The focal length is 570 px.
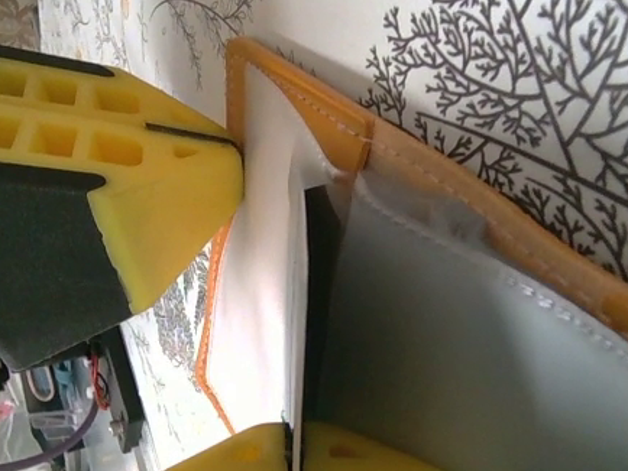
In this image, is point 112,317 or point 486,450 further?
point 112,317

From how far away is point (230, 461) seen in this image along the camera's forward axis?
76 mm

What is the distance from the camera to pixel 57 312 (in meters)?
0.12

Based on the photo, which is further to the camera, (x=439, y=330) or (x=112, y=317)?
(x=112, y=317)

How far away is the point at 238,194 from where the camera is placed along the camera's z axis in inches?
5.29

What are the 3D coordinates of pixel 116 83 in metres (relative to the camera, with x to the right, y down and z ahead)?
(-0.047, -0.036, 0.131)

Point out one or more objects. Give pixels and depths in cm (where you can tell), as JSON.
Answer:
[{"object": "pale sheet", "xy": [293, 340]}, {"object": "grey translucent pocket", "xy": [485, 396], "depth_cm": 7.0}]

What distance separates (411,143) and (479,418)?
38mm

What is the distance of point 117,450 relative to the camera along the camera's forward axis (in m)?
0.44

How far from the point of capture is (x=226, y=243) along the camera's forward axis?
0.511 ft

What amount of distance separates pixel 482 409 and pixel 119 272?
7.6 cm

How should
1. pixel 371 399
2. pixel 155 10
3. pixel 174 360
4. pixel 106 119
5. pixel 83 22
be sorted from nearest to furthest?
pixel 371 399
pixel 106 119
pixel 155 10
pixel 174 360
pixel 83 22

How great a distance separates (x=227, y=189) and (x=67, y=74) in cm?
4.6

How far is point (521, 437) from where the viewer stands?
6.6cm

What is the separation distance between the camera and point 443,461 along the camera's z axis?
0.253 ft

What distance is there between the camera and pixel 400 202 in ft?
0.27

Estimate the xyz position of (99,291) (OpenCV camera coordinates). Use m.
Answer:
(-0.045, 0.012, 0.117)

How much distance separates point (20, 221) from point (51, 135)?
0.02 metres
